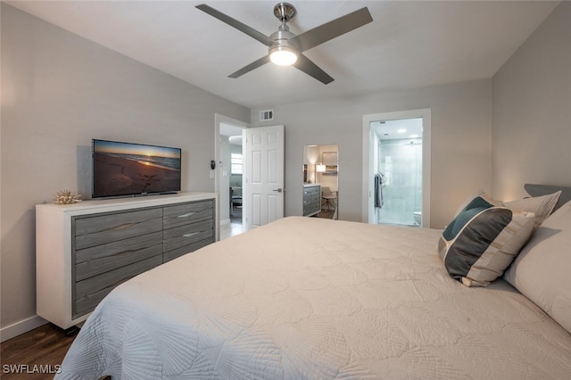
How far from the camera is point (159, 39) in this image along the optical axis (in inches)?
87.0

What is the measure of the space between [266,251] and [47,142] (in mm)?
2051

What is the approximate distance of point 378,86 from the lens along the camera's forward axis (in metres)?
3.37

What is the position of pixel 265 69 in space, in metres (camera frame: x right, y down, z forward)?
(-0.24, -1.43, 2.83)

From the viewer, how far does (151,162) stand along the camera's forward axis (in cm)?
262

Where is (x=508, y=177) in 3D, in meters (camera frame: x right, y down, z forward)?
(2.40, -0.14, 2.59)

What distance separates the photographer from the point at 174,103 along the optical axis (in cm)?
306

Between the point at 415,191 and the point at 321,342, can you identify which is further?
the point at 415,191

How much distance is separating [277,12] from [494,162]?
308 cm

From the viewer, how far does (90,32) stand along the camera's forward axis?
212cm

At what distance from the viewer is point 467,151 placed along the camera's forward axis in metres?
3.19

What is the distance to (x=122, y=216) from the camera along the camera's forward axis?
2.03 metres

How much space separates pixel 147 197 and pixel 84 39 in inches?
60.7

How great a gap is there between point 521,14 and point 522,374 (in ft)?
8.19

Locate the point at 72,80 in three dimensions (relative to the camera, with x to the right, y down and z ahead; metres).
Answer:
(-1.89, -0.97, 2.12)

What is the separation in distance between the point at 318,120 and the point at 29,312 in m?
3.99

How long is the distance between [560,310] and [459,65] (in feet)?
9.36

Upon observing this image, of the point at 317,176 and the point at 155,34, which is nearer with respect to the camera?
the point at 155,34

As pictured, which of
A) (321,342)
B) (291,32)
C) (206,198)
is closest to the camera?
(321,342)

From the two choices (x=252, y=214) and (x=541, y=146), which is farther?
(x=252, y=214)

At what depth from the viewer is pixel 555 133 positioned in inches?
70.3

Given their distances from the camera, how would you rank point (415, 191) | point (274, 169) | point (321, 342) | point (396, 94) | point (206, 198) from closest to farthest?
point (321, 342), point (206, 198), point (396, 94), point (274, 169), point (415, 191)

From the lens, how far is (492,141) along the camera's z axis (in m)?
3.06
